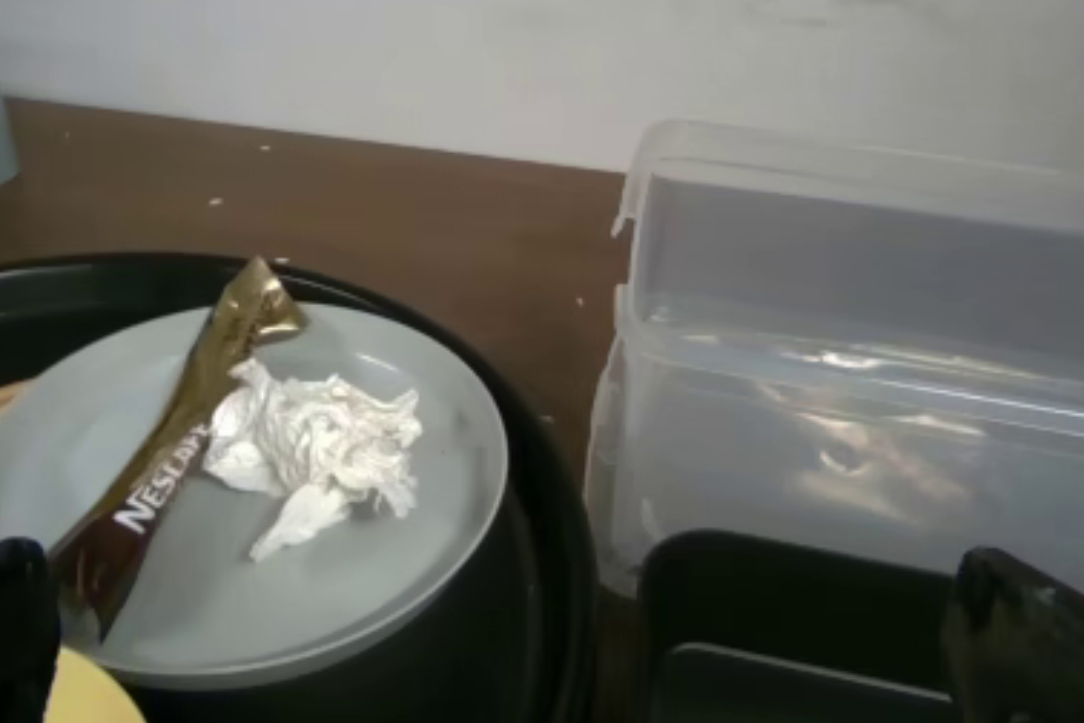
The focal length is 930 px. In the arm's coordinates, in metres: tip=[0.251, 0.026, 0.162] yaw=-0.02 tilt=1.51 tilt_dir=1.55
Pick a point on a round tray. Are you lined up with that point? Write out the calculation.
Round tray: pixel (463, 695)
Where the gripper would land if lowered straight down: below the picture
Offset right in the picture ≈ 0.000 m
Offset up in the picture ≈ 0.113 m
Picture right, in the arm's axes = (cos(yaw), sin(yaw)) = (cos(-0.02), sin(-0.02)) = (1.000, -0.020)
Picture up, in the arm's axes = (-sin(yaw), cos(yaw)) = (0.020, 1.000)
Move = offset right * picture right + offset up * picture up = 0.000 * (1.000, -0.020) + 0.113 * (0.020, 1.000) = (0.002, 0.113) m
Goal = tip + move = (0.251, 0.026) + (0.002, 0.113) = (0.253, 0.139) m
Length of the move = sqrt(0.002^2 + 0.113^2) = 0.113 m
Lined up (within 0.02 m)? 0.113 >= 0.02, so no
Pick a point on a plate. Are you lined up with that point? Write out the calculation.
Plate: pixel (227, 624)
Where the gripper would land if lowered straight down: below the picture
Offset right in the picture ≈ -0.075 m
Offset up in the picture ≈ 0.132 m
Picture right, in the arm's axes = (cos(yaw), sin(yaw)) = (cos(-0.02), sin(-0.02)) = (1.000, -0.020)
Picture up, in the arm's axes = (-sin(yaw), cos(yaw)) = (0.020, 1.000)
Move = offset right * picture right + offset up * picture up = -0.075 * (1.000, -0.020) + 0.132 * (0.020, 1.000) = (-0.072, 0.134) m
Goal = tip + move = (0.251, 0.026) + (-0.072, 0.134) = (0.179, 0.160) m
Length of the move = sqrt((-0.072)^2 + 0.134^2) = 0.152 m
Lined up (within 0.02 m)? 0.152 >= 0.02, so no
